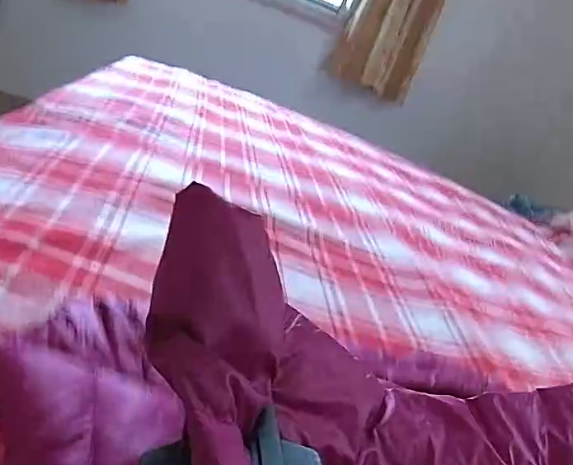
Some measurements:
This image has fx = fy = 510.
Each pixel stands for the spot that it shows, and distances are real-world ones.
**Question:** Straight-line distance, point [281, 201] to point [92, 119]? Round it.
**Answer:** The 3D distance between point [281, 201] and point [92, 119] comes to 29 cm.

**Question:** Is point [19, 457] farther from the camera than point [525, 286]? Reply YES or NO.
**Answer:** NO

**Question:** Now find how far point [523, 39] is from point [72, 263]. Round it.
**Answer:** In the real scene, point [72, 263] and point [523, 39] are separated by 236 cm, point to point.

